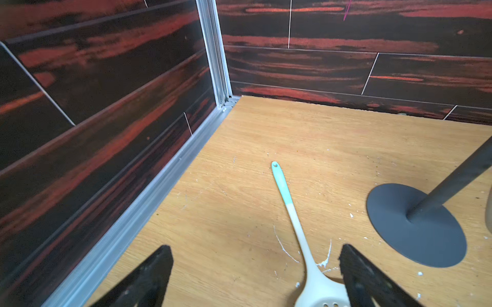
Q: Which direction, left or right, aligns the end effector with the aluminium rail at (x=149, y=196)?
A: I'd say left.
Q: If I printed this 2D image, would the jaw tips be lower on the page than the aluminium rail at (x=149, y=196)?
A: Yes.
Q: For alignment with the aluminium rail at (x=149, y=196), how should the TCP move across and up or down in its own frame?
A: Move 224 mm to the left and 157 mm down.
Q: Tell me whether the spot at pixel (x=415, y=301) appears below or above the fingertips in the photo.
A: The spot at pixel (x=415, y=301) appears below the fingertips in the photo.
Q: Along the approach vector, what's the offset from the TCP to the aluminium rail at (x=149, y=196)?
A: 236 mm from the fingertips.
